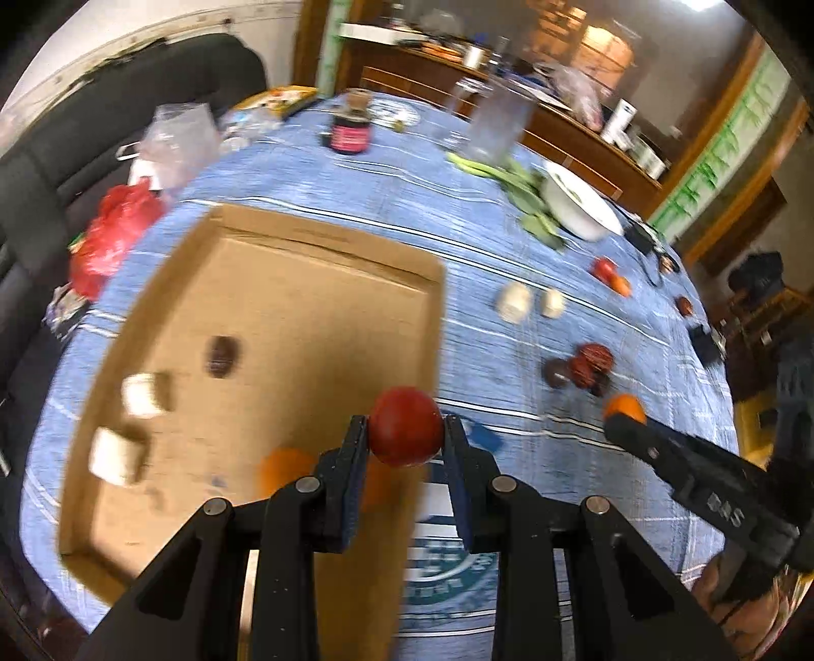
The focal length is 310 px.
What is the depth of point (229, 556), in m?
0.053
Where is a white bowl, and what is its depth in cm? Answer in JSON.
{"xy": [575, 203], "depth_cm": 33.0}
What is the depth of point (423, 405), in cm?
11.3
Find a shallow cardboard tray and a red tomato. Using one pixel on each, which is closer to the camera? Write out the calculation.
Shallow cardboard tray: at (335, 313), depth ≈ 22.9 cm
Red tomato: at (405, 423), depth ≈ 10.9 cm
Comparison: 10.9 < 22.9
Closer to the camera: red tomato
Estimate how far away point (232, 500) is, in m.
0.146
